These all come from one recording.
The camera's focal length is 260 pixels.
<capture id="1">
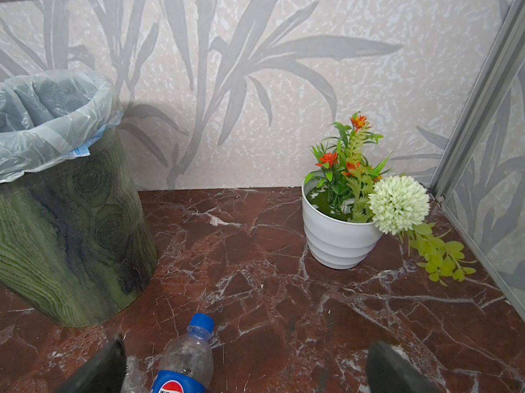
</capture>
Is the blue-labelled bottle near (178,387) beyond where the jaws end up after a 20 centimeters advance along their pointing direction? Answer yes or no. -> no
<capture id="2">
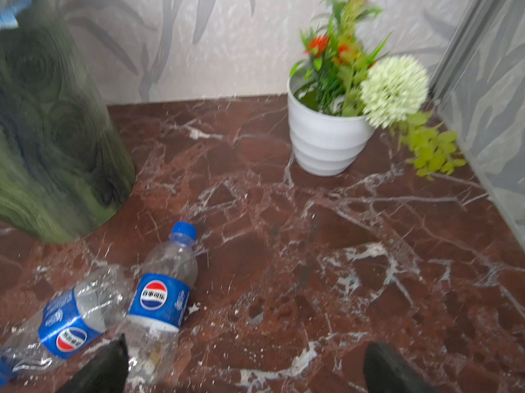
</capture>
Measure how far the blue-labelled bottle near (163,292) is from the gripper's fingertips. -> 18.7 centimeters
